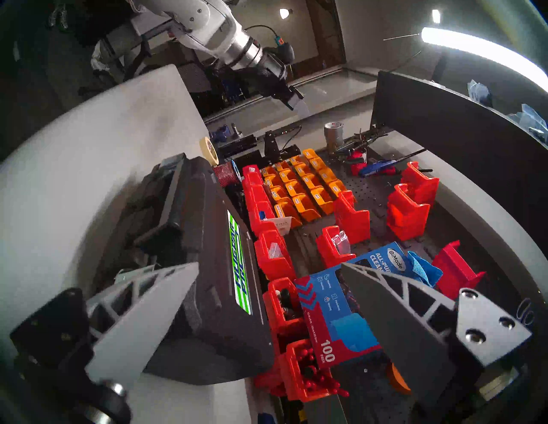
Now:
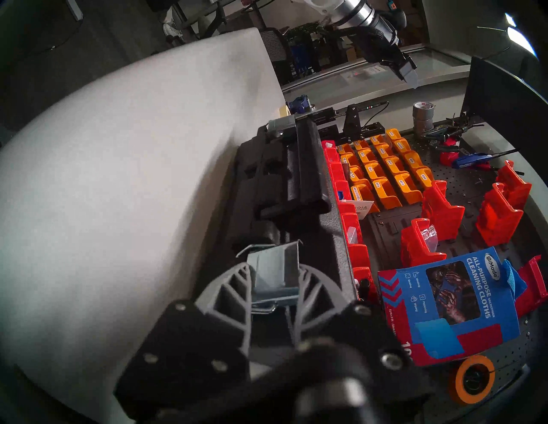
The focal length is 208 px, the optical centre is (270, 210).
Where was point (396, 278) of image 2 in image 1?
[310, 283]
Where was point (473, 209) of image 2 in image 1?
[384, 210]
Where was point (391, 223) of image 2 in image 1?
[312, 233]
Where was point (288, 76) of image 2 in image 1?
[215, 106]
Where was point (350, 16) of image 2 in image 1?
[239, 57]
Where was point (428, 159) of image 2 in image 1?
[342, 172]
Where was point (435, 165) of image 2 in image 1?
[348, 176]
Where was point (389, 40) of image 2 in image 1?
[277, 75]
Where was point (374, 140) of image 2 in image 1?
[293, 161]
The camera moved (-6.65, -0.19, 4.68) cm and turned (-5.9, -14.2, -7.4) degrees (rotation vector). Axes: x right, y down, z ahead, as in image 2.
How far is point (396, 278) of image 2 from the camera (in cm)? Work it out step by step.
In image 1: (310, 283)
Lens distortion: too large to triangulate
Depth ≈ 37.5 cm
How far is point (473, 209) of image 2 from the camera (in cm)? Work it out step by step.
In image 1: (384, 210)
Lens distortion: too large to triangulate
Depth ≈ 55.8 cm
